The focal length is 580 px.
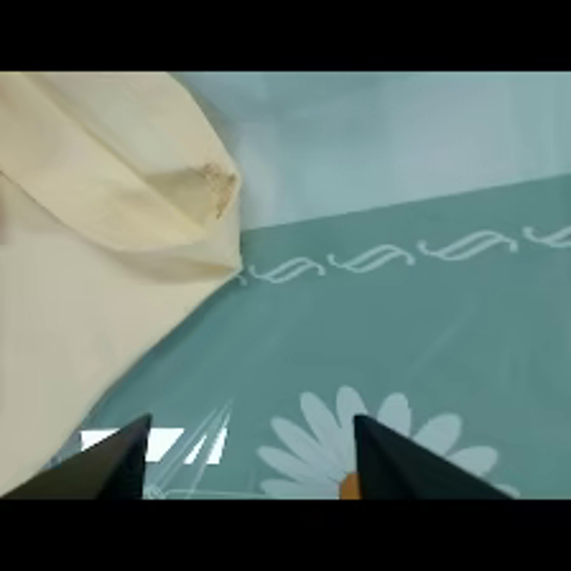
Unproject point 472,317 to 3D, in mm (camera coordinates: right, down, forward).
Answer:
(83, 0, 215)

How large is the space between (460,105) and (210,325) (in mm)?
135

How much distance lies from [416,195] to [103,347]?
0.17m

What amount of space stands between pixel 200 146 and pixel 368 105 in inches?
2.64

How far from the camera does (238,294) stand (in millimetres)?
254

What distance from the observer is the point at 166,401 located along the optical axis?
0.30 meters

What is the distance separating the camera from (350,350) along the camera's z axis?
24.1 centimetres

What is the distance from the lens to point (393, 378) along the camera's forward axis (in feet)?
0.78

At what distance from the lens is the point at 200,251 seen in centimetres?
24.7

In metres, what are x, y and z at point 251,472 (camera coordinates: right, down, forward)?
(0.002, 0.078, 0.292)

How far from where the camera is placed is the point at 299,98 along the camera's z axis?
0.685ft

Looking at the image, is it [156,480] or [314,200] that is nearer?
[314,200]

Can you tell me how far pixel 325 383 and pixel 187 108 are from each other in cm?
12.6

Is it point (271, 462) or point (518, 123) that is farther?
point (271, 462)

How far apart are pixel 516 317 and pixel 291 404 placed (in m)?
0.10

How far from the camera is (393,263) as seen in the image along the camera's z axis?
219 millimetres

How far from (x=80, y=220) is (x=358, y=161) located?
0.13 metres

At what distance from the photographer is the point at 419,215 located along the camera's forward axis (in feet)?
0.69

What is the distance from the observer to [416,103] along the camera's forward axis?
0.638 feet

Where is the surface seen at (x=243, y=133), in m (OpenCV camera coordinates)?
(-0.002, -0.070, 0.222)

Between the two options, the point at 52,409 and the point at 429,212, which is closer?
the point at 429,212
